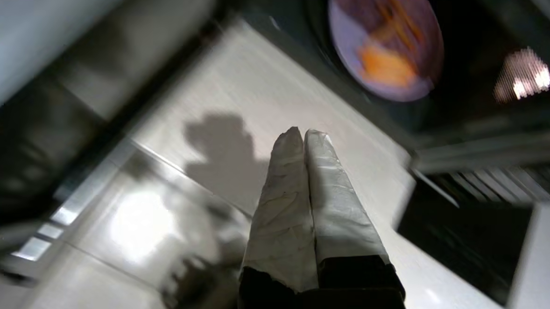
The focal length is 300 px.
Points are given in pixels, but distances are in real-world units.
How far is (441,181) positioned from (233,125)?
1.102 ft

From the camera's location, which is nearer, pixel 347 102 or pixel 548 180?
pixel 548 180

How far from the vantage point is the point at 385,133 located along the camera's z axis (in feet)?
1.717

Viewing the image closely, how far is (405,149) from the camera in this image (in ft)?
1.708

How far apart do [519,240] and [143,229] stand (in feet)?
2.253

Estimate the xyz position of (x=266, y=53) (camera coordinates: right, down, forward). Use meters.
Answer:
(-0.014, -0.159, 0.480)

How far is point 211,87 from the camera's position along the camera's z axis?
1.462 feet

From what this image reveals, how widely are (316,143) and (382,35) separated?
42.0 centimetres

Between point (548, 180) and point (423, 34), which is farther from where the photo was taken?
point (423, 34)

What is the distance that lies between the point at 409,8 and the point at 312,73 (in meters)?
0.179

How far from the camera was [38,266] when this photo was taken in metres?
0.375

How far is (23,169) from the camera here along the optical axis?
37.2cm

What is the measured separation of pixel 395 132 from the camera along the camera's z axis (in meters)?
0.495

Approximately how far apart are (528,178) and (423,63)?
0.701 ft

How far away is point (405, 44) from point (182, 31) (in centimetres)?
33.9

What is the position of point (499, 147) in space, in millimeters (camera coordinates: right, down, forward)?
(278, -9, 372)

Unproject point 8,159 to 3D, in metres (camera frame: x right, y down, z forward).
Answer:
(-0.328, 0.006, 0.367)

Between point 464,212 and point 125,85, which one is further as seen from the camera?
point 464,212

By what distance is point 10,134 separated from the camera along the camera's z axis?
1.212 feet

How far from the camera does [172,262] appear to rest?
419 mm

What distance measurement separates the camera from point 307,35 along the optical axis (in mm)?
433
